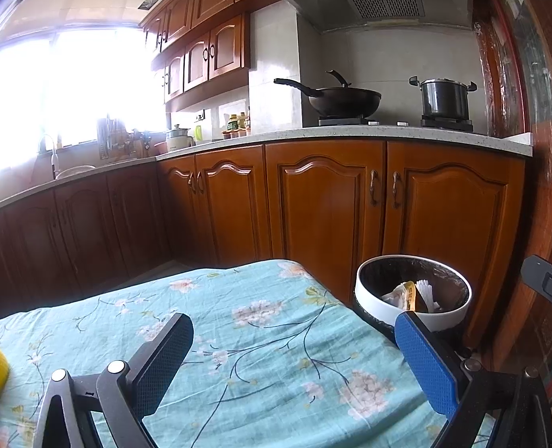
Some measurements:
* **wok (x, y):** [342, 99]
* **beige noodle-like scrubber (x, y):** no beige noodle-like scrubber in view
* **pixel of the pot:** [446, 99]
